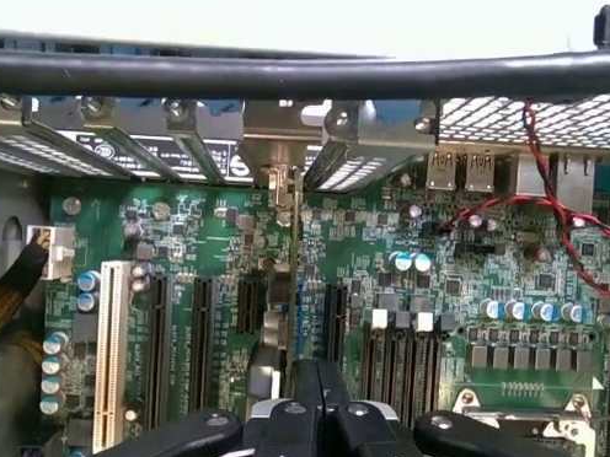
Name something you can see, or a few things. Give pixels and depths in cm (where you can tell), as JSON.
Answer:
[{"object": "green motherboard", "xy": [181, 227], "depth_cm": 22.5}, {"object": "gpu", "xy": [294, 281]}]

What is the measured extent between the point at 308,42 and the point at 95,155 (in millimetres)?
113

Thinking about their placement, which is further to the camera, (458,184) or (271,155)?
(458,184)

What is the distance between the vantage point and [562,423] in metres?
0.23

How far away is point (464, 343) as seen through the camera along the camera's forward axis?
0.770ft

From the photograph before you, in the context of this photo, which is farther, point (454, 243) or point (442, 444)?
point (454, 243)

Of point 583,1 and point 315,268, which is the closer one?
point 583,1

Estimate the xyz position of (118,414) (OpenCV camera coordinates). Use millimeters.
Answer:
(-85, 85, 211)

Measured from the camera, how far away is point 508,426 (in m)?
0.23

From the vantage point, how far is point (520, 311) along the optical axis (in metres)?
0.23

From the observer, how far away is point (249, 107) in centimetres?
11.9

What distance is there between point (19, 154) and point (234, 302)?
0.11m

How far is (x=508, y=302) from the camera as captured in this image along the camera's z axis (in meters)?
0.24

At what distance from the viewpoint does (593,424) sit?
0.783ft

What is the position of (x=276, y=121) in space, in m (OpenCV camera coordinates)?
(-0.007, -0.027, 0.122)

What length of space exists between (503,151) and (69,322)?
21.0cm

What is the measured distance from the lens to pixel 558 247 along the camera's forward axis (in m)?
0.24

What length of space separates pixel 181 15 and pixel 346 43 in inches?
1.05
